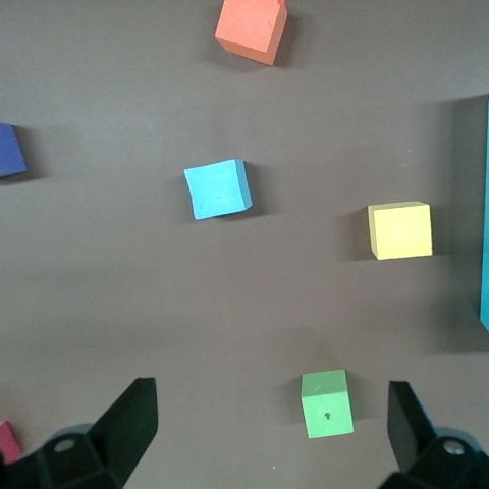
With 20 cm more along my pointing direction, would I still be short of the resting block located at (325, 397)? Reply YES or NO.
YES.
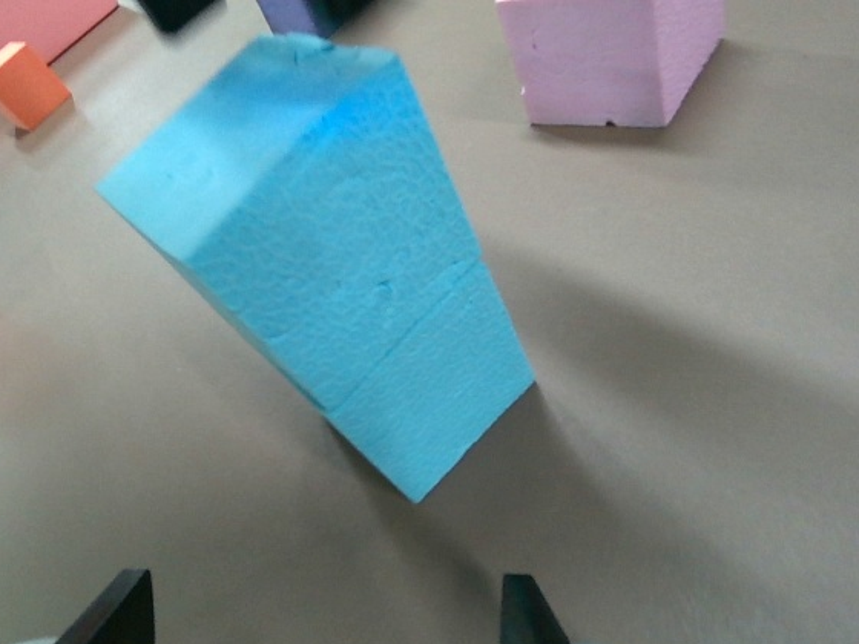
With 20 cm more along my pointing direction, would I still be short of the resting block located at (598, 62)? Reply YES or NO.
NO.
